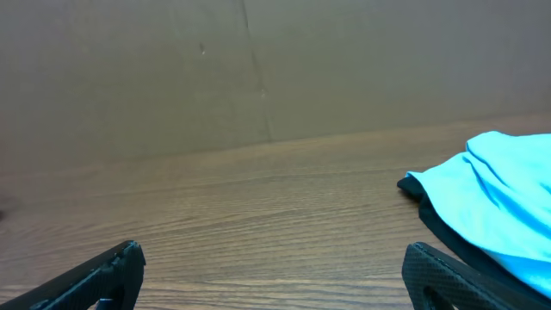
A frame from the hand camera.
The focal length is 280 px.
### Please report the distance between the fingertips and the black garment at column 469, row 253. Roughly is fine. Tell me briefly.
About 11 inches straight-line.

### Could you work out how far sideways the hand has to go to line up with the blue fabric at column 488, row 188? Roughly is fine. Tell me briefly.
That's 11 inches right.

### Give the along-axis distance from the fingertip plane to the blue fabric at column 488, row 188. Roughly is fine. Tell me briefly.
Around 9 inches forward.

